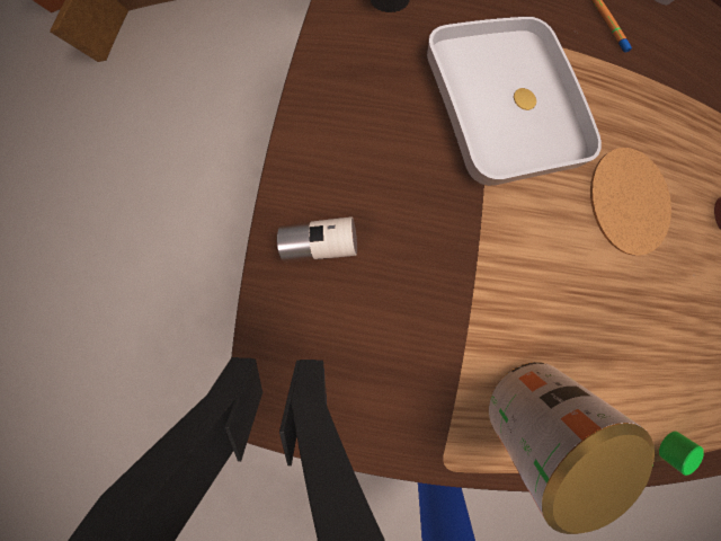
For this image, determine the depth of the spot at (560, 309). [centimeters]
23.6 centimetres.

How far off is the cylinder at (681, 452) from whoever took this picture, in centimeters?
19.4 centimetres.

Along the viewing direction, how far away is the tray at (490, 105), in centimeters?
23.5 centimetres.

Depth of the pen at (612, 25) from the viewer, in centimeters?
21.5 centimetres.

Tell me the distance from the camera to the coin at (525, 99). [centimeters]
23.0 centimetres.

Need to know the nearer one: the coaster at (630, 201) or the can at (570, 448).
The can.

